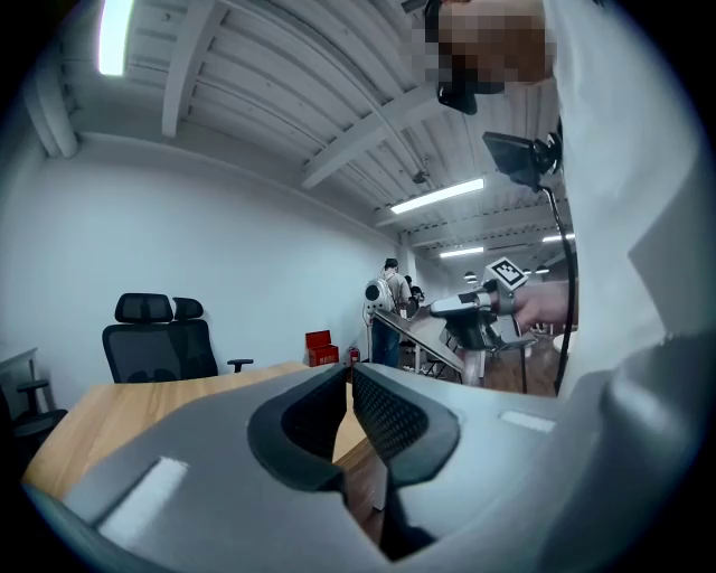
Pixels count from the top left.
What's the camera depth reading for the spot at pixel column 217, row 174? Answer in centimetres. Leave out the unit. 117
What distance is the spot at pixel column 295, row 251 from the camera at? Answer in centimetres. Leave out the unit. 182
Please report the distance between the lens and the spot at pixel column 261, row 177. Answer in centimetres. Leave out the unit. 145
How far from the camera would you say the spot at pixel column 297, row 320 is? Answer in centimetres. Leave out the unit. 175
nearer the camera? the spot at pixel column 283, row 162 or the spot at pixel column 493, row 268 spot at pixel column 493, row 268
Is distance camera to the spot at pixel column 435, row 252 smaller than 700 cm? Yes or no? yes
